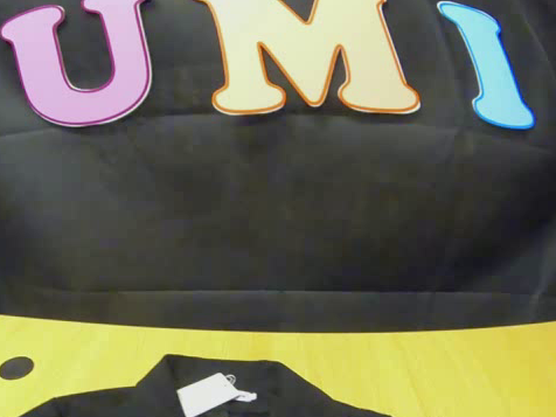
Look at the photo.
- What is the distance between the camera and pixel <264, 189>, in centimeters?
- Looks like 68.3 centimeters.
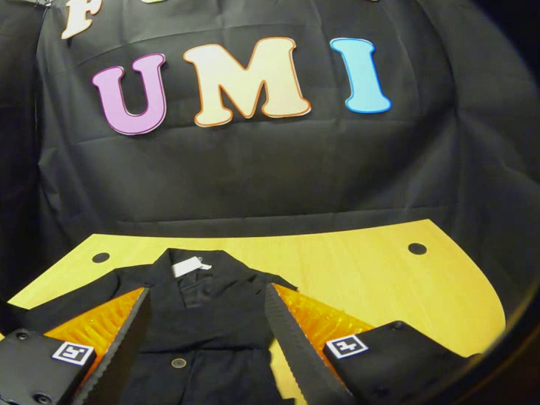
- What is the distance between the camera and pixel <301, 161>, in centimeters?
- Looks like 78.1 centimeters.
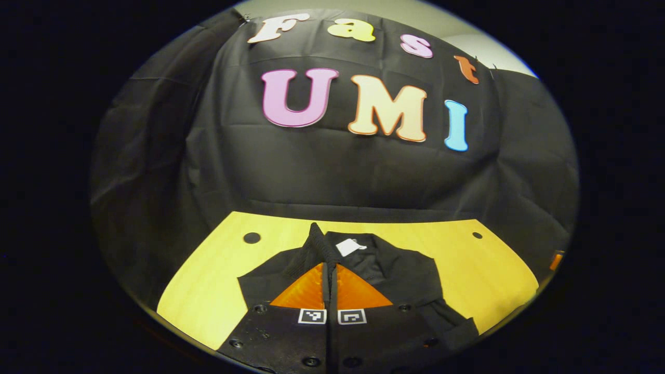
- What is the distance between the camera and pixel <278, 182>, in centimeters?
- Looks like 64.1 centimeters.
